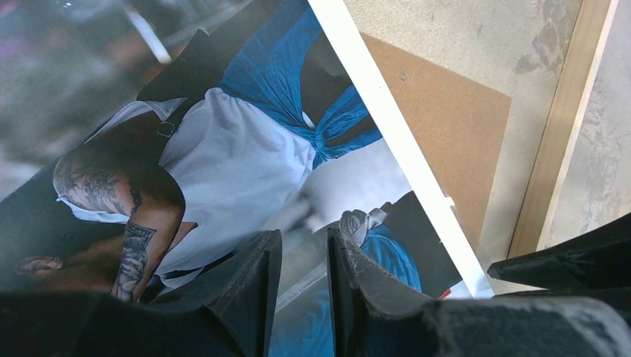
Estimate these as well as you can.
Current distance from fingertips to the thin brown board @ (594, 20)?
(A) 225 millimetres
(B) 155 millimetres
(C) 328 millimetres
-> C
